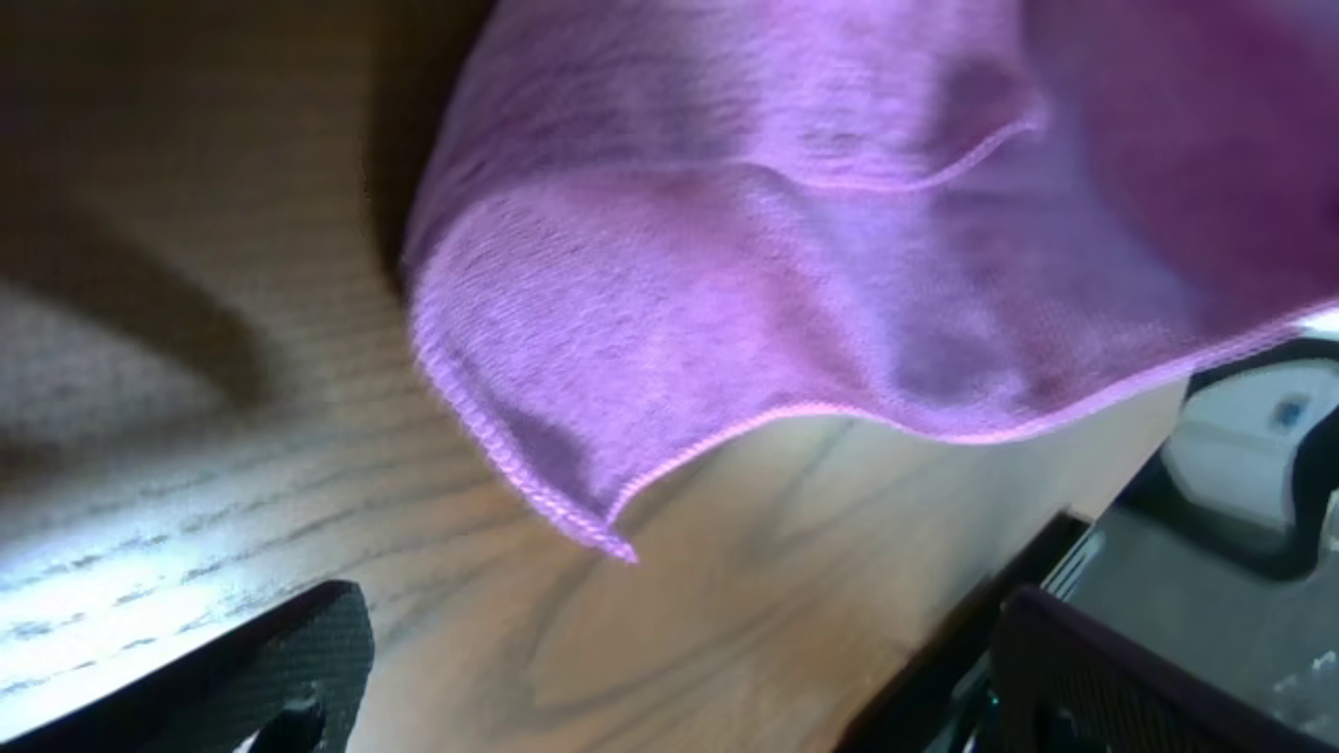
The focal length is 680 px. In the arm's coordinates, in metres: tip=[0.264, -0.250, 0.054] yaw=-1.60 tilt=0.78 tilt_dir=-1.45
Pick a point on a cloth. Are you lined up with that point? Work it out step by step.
Cloth: at (942, 216)
Going straight down, the gripper lands at: (444, 461)
Gap right in the image ≈ 0.137 m
Gap up in the image ≈ 0.043 m
Image right, in the arm's axes = (cos(yaw), sin(yaw)) = (cos(-1.60), sin(-1.60)) = (-0.029, -1.000)
Image up, in the arm's axes = (-sin(yaw), cos(yaw)) = (1.000, -0.029)
Move = gap right · image right + gap up · image up = 0.137 · (-0.029, -1.000) + 0.043 · (1.000, -0.029) = (0.039, -0.138) m
Target = tip + move = (0.264, -0.250) + (0.039, -0.138) = (0.303, -0.388) m
Length of the move = √(0.039² + (-0.138)²) = 0.143 m
Lined up (within 0.02 m)? 0.143 ≥ 0.02, so no
